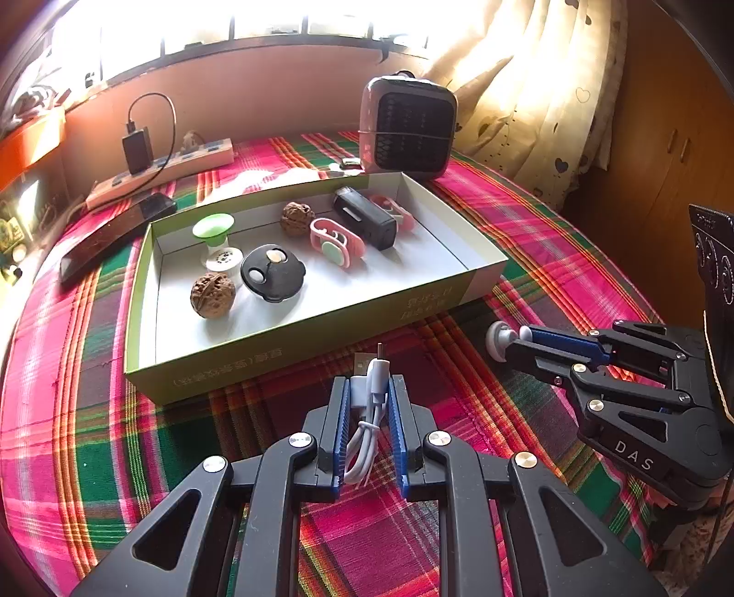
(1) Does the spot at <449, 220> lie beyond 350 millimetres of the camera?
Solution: nope
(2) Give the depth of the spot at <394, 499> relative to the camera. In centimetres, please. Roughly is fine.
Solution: 11 centimetres
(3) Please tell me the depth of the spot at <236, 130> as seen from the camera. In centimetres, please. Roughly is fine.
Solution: 42 centimetres
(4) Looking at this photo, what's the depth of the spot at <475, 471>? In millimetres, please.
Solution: 63 millimetres
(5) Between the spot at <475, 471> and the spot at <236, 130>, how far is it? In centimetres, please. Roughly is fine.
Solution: 60 centimetres
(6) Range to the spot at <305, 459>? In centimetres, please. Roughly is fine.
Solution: 7 centimetres
